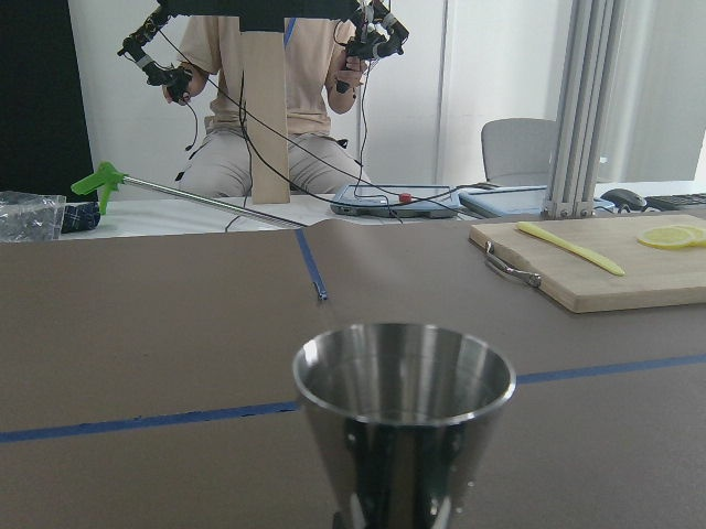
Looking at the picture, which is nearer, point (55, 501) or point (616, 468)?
point (55, 501)

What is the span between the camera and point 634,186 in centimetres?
151.7

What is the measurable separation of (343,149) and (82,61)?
4.398ft

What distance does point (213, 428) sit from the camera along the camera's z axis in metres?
0.30

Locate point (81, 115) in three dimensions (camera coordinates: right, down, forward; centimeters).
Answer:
(-115.9, -64.8, 217.8)

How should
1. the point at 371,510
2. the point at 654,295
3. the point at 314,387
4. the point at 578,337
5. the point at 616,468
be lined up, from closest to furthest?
the point at 371,510 → the point at 314,387 → the point at 616,468 → the point at 578,337 → the point at 654,295

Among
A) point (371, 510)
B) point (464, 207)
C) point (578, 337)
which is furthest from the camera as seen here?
point (464, 207)

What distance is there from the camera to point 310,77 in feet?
5.50

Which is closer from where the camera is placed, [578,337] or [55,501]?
[55,501]

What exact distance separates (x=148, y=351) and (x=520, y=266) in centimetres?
37.1

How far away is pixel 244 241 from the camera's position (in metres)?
0.65

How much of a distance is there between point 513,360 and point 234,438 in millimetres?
204

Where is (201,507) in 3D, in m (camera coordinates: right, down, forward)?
(-0.073, 0.116, 0.247)

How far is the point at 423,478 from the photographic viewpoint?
167 millimetres

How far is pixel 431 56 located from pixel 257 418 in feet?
8.35

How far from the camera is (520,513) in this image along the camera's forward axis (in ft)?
0.80

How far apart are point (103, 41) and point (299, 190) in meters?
1.27

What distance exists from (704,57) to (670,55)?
16.5 centimetres

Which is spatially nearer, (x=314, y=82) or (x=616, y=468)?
(x=616, y=468)

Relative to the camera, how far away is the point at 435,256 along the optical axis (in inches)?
23.35

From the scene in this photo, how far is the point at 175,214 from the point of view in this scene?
1.18 meters

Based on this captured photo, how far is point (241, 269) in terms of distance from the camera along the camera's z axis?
21.72 inches

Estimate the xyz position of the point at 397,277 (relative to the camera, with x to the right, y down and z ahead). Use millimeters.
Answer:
(46, 10, 533)
